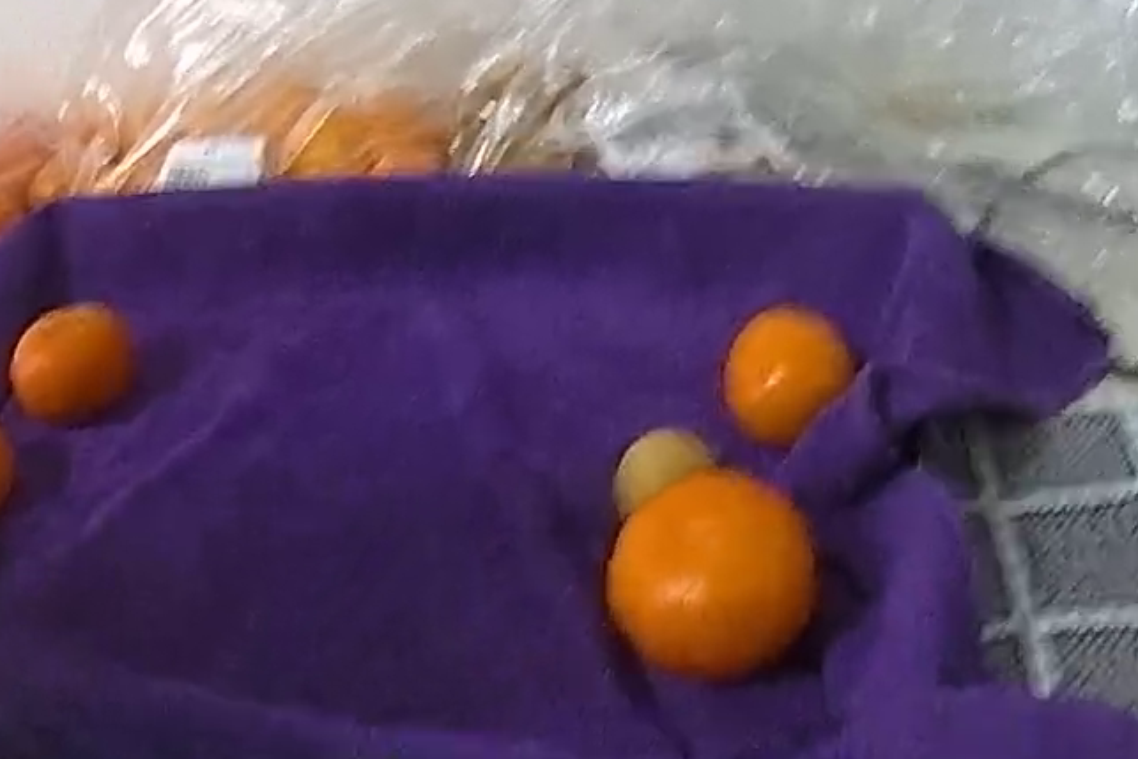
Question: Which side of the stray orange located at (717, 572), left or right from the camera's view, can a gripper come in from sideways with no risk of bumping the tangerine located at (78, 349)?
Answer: right

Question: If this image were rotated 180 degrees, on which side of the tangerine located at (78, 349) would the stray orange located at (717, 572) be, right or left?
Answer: left

